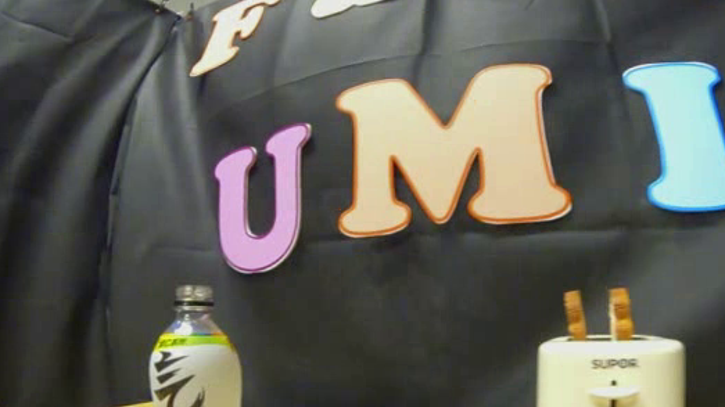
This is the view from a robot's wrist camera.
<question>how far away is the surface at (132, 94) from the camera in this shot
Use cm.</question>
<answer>around 130.3 cm</answer>
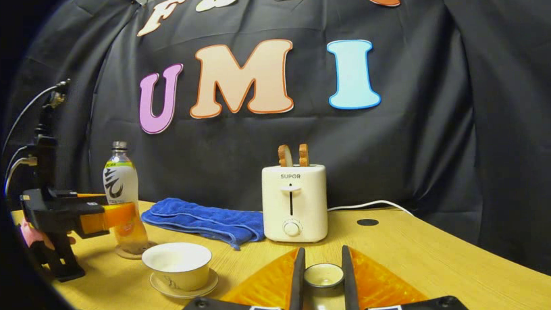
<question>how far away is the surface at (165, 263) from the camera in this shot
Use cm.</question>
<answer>around 22.4 cm</answer>
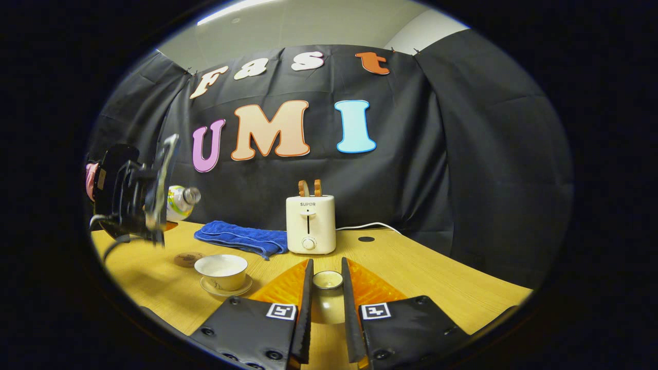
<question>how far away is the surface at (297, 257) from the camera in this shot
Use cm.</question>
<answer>around 41.6 cm</answer>
